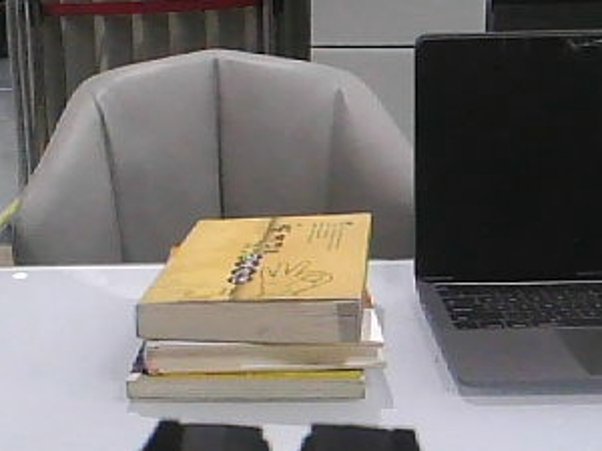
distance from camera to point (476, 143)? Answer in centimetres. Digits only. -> 81.9
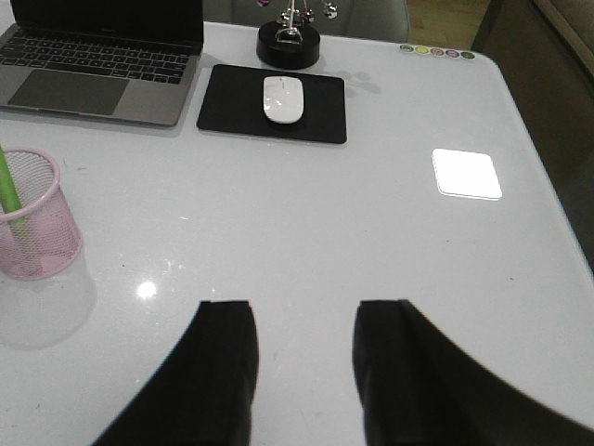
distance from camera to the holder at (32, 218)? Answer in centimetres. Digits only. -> 39.7
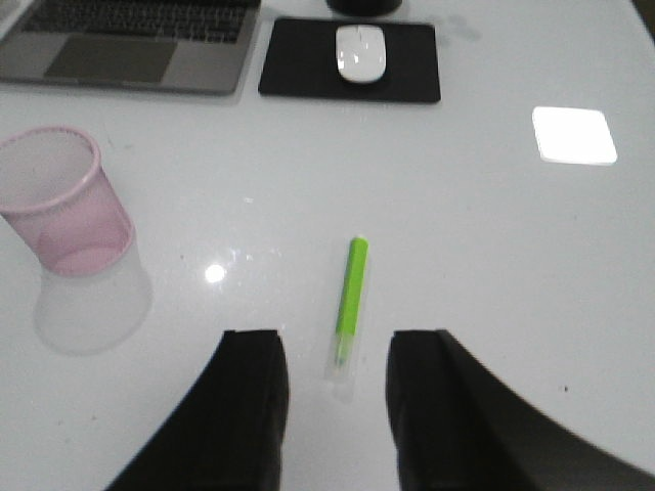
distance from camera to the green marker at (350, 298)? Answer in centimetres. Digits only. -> 40.5
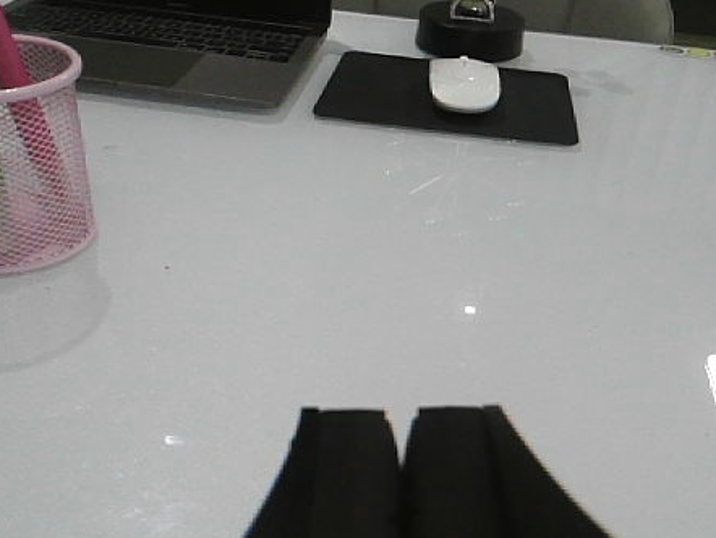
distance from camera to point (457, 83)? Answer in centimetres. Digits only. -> 63.4
